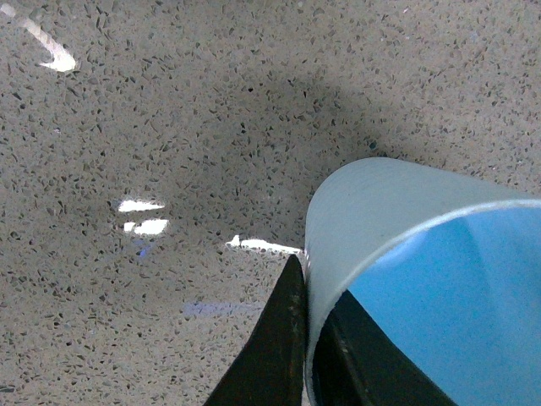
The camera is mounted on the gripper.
Estimate depth: pixel 207,185.
A: 0.083 m
B: 0.267 m
C: 0.148 m
Answer:
C
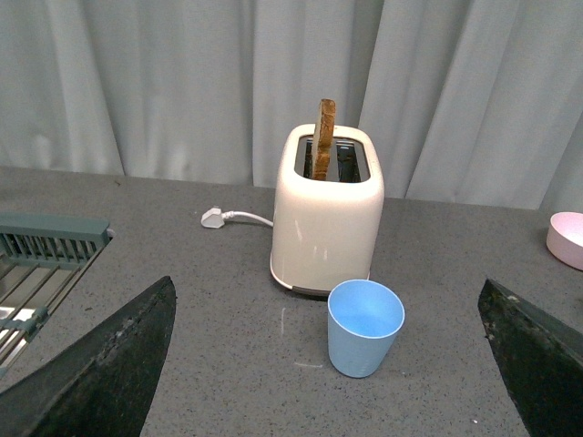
Estimate depth: pixel 536,337.
A: 0.078 m
B: 0.036 m
Answer:
A
